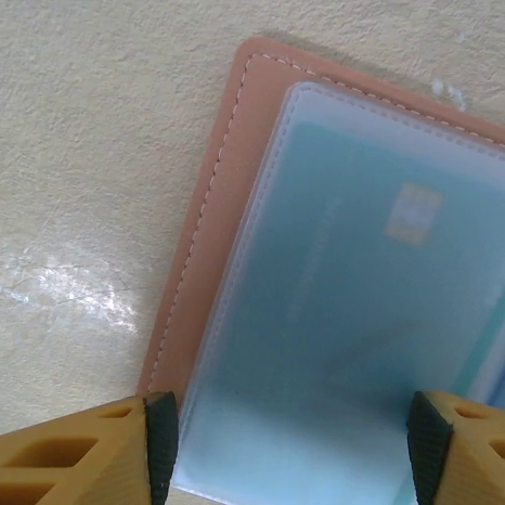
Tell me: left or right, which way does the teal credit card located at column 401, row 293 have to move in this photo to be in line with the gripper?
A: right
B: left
B

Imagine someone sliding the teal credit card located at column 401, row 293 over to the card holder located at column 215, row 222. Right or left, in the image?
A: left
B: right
A

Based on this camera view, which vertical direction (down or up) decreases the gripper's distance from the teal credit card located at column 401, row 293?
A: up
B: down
A

